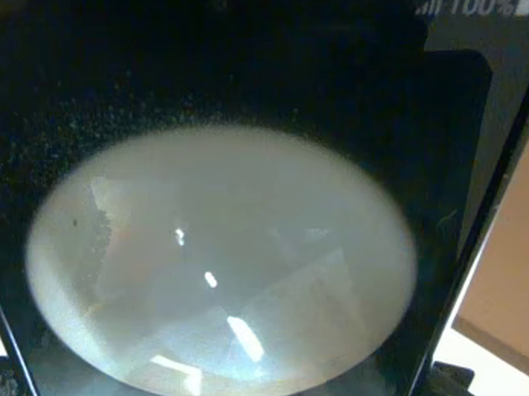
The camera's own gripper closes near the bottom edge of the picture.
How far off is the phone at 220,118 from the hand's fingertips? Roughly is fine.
approx. 0.06 m
